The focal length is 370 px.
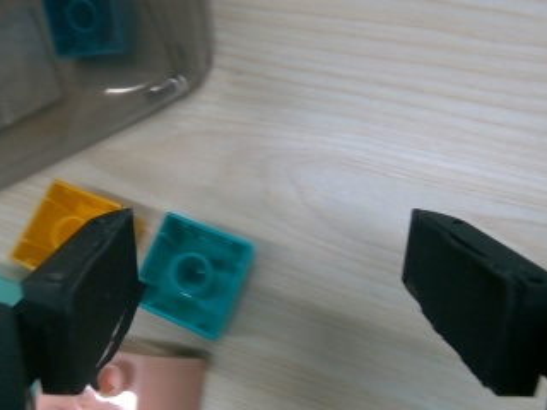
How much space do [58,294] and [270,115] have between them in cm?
12.0

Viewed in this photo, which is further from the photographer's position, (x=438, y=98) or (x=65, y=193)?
(x=438, y=98)

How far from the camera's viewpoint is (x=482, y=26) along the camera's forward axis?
0.174m

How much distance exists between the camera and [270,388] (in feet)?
0.411

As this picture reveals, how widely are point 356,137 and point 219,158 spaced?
2.24 inches

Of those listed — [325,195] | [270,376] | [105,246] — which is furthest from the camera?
[325,195]

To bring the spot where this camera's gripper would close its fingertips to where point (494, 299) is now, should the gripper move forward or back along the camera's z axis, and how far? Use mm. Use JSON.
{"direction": "back", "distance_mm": 42}

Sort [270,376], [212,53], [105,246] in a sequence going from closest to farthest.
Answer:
[105,246], [270,376], [212,53]

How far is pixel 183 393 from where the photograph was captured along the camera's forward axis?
0.114 metres

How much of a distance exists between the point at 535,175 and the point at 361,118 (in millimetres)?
68

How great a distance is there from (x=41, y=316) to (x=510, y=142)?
0.169 m

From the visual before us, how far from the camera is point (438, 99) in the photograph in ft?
0.530

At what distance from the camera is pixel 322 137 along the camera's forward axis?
15.6 cm

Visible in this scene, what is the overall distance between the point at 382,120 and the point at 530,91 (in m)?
0.062

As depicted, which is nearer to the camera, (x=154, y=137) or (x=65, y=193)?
(x=65, y=193)

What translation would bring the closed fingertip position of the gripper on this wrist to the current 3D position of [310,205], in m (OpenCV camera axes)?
(0.016, -0.008, 0.034)

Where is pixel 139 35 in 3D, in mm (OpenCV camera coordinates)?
(-63, -80, 168)

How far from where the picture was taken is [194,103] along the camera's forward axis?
16.3cm

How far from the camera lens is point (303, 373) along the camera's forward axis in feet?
0.417

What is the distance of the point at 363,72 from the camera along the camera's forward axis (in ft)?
0.547

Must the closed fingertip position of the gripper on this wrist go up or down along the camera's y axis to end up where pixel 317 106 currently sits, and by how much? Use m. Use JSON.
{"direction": "up", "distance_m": 0.051}

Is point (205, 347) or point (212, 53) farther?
point (212, 53)

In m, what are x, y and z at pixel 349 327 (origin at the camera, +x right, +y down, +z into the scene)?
(0.026, 0.043, 0.132)

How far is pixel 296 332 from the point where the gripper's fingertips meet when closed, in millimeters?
42

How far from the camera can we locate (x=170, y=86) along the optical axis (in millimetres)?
163

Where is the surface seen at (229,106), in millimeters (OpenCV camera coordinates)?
(-19, -43, 162)
